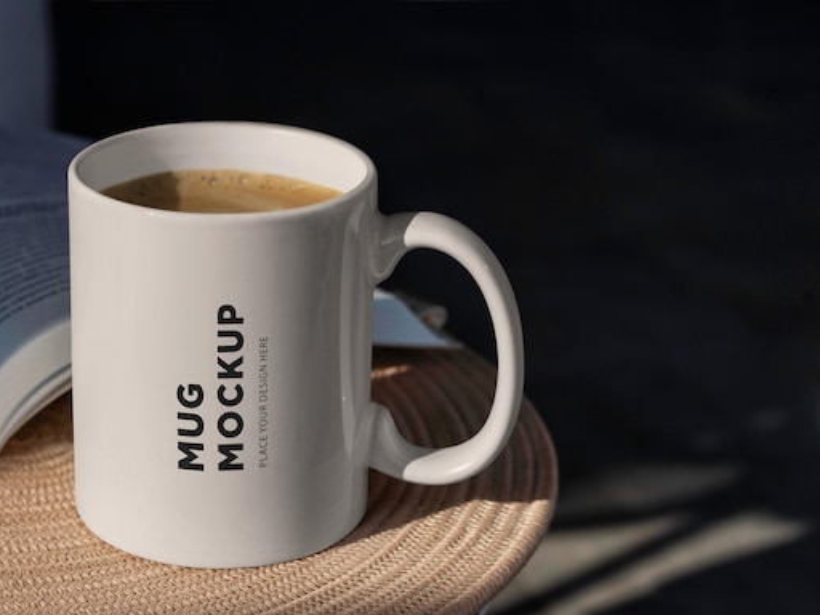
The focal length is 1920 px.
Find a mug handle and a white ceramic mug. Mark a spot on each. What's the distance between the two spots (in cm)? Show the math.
Mug handle: pixel (505, 337), depth ~ 50.5 cm
White ceramic mug: pixel (249, 349), depth ~ 48.3 cm
Gap across the image ~ 6.7 cm
Depth gap = 50.5 - 48.3 = 2.2 cm
Total distance = sqrt(gap across the image**2 + depth gap**2) = sqrt(6.7**2 + 2.2**2) = 7.1 cm
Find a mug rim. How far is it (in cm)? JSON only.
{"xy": [225, 127], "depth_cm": 53.0}
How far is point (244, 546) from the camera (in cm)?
50.4
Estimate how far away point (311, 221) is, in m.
0.48
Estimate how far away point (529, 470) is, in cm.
56.6
